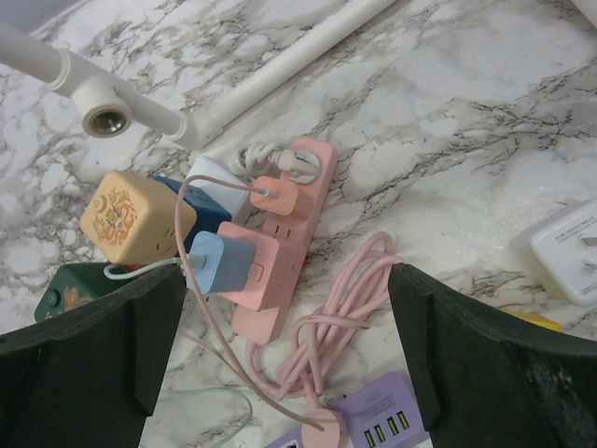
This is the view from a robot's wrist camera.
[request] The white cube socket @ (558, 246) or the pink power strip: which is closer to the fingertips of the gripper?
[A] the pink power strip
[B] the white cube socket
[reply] A
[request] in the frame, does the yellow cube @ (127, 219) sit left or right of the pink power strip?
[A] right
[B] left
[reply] B
